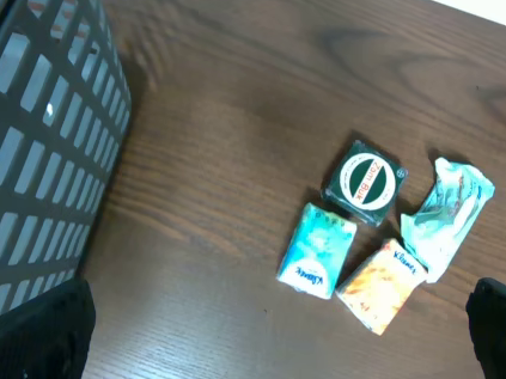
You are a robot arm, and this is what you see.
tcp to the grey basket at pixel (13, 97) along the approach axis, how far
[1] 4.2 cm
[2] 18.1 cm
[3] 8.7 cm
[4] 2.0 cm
3
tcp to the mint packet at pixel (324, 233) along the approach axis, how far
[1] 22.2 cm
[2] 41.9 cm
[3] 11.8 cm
1
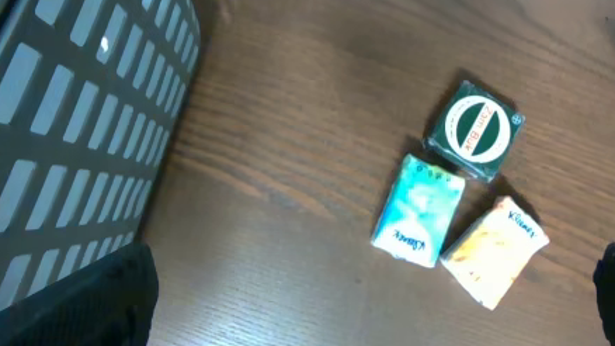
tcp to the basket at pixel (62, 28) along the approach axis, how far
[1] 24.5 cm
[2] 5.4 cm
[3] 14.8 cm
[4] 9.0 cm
4
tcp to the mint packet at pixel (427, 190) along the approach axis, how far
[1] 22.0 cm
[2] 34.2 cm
1
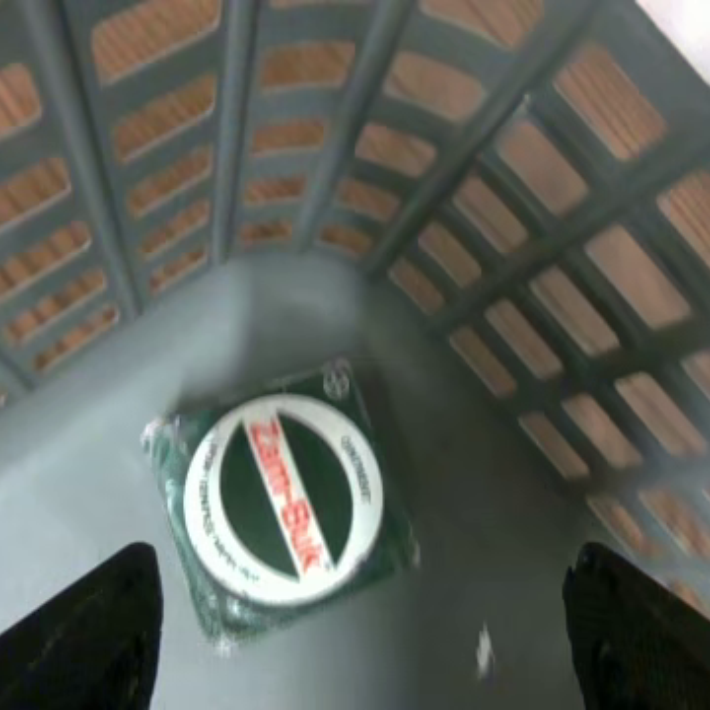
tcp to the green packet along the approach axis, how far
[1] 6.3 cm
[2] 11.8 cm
1
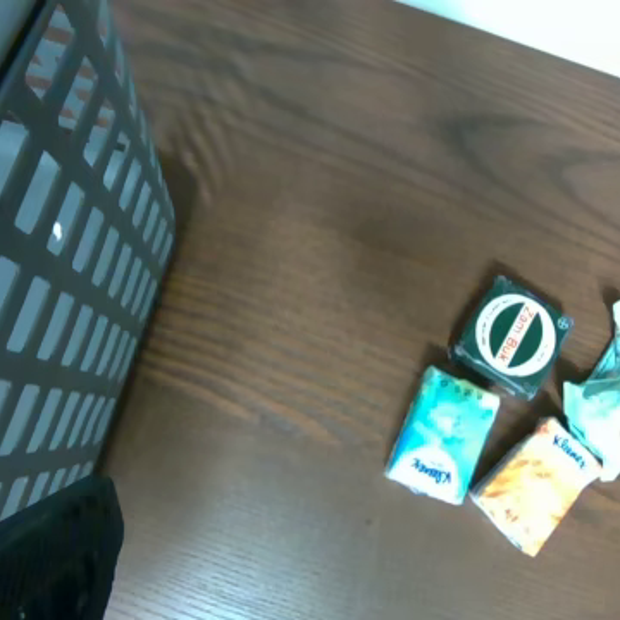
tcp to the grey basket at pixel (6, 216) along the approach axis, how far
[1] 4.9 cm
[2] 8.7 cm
2
